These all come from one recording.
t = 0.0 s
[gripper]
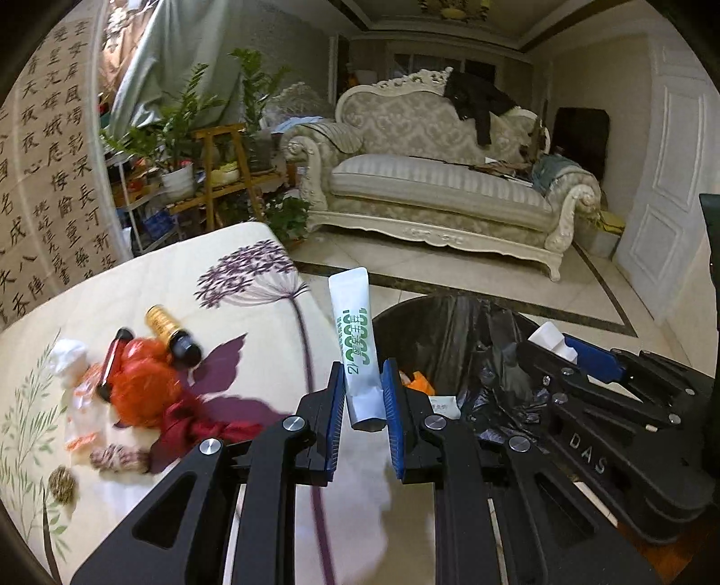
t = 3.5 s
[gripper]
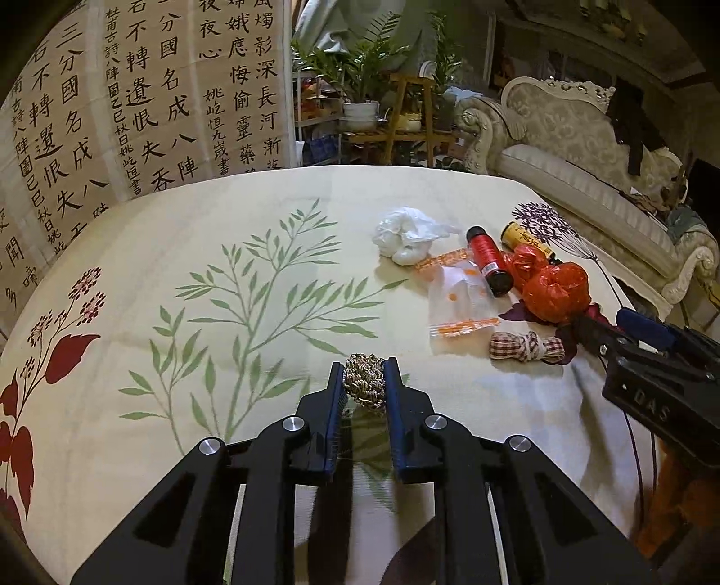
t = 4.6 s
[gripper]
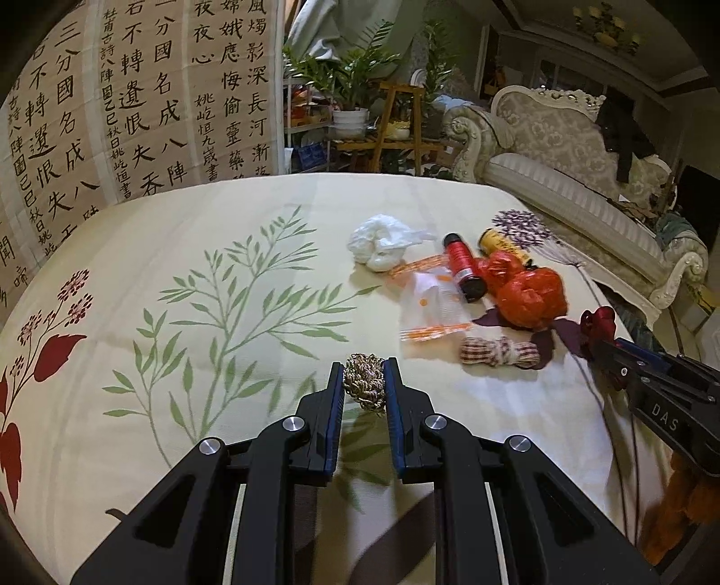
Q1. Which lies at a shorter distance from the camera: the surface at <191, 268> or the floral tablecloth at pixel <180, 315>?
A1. the floral tablecloth at pixel <180, 315>

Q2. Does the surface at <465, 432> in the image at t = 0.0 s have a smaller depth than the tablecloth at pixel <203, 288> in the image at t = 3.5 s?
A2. yep

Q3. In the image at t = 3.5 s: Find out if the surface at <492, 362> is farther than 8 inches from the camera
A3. nope

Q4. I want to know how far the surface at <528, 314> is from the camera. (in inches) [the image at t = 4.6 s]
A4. about 6.3 inches

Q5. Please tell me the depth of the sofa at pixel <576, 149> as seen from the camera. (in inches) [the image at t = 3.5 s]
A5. about 49.5 inches

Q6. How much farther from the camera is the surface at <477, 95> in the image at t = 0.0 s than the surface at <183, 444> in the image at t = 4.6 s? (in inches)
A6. 51.3 inches

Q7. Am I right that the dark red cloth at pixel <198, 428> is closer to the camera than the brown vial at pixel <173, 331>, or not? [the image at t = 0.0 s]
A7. yep

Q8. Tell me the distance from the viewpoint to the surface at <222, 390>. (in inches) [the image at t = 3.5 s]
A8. about 5.2 inches

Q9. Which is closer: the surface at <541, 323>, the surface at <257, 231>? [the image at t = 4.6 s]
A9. the surface at <541, 323>

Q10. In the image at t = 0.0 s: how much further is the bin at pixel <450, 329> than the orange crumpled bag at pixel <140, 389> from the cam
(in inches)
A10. about 9.9 inches

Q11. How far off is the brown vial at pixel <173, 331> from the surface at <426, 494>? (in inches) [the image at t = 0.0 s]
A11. about 7.9 inches

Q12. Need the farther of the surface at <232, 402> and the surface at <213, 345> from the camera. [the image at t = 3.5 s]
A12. the surface at <213, 345>

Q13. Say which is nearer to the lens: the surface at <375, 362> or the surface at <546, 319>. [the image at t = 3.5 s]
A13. the surface at <375, 362>

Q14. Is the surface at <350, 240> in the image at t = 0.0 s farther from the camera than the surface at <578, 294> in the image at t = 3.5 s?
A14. yep

